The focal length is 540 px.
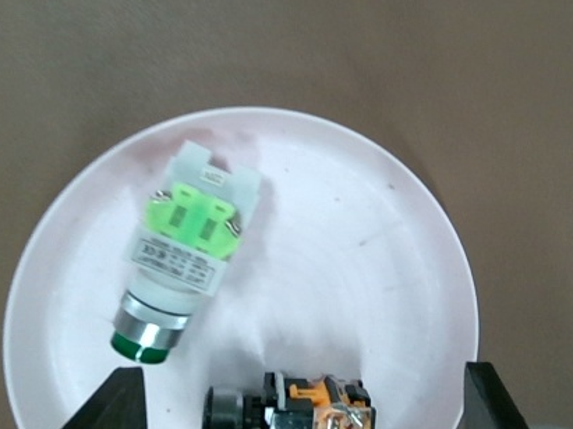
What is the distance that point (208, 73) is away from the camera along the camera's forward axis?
22.5 cm

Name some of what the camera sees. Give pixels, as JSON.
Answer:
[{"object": "green-and-clear switch", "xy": [181, 251]}]

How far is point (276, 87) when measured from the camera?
0.740 feet

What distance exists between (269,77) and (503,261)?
13.1 cm

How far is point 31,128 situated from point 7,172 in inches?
0.78

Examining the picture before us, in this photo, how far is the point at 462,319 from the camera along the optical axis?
22.7 centimetres

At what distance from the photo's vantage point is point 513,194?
23.2 centimetres

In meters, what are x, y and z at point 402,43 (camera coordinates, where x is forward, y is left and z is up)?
(0.224, -0.050, 0.073)

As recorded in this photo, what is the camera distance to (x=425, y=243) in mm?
229

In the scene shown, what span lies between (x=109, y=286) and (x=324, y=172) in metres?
0.100

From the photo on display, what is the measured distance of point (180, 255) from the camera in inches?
8.01

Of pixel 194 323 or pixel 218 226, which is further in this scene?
pixel 194 323

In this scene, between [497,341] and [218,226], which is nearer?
[218,226]

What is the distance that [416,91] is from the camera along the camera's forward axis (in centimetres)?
22.6

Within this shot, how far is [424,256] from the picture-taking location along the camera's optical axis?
0.757ft

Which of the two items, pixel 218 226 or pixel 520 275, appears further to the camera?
pixel 520 275

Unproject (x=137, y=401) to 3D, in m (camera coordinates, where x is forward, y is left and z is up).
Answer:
(0.155, 0.040, -0.051)

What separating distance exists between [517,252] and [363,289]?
0.072 meters
